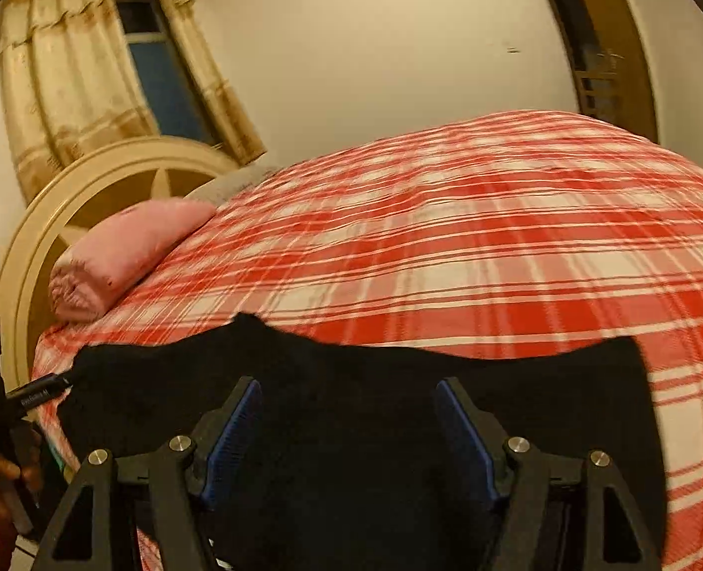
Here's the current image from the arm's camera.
<question>Which is further into the scene, point [230, 348] or point [535, 223]?
(A) point [535, 223]
(B) point [230, 348]</question>
<answer>A</answer>
<question>is point [479, 467] more distant from the lens than point [557, 108]
(A) No
(B) Yes</question>
<answer>A</answer>
<question>How far away from the viewer does point [246, 148] sit?
(A) 8779 millimetres
(B) 5194 millimetres
(C) 1818 millimetres
(D) 3073 millimetres</question>
<answer>C</answer>
<question>Could you check which is nearer to the camera, point [196, 279] or point [445, 333]?
(A) point [196, 279]
(B) point [445, 333]</question>
<answer>B</answer>
<question>Please determine how far apart point [246, 148] and point [479, 467] are.
(A) 4671 millimetres
(B) 2130 millimetres</question>
<answer>B</answer>
<question>I'm wondering how far point [230, 348] is from point [557, 108].
(A) 2573 millimetres
(B) 1323 millimetres</question>
<answer>A</answer>
